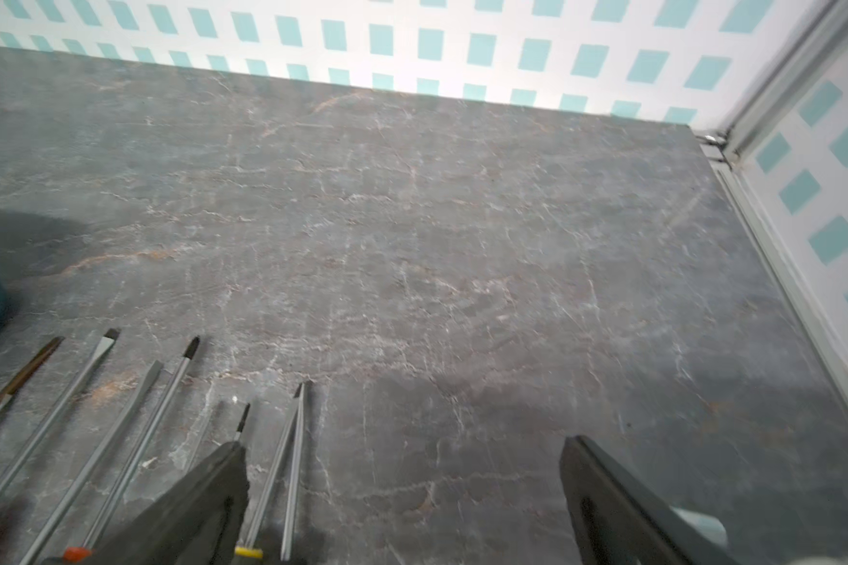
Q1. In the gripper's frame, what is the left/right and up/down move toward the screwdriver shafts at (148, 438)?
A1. 14 cm left, 6 cm down

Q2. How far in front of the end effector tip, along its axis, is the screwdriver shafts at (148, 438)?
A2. approx. 5 cm

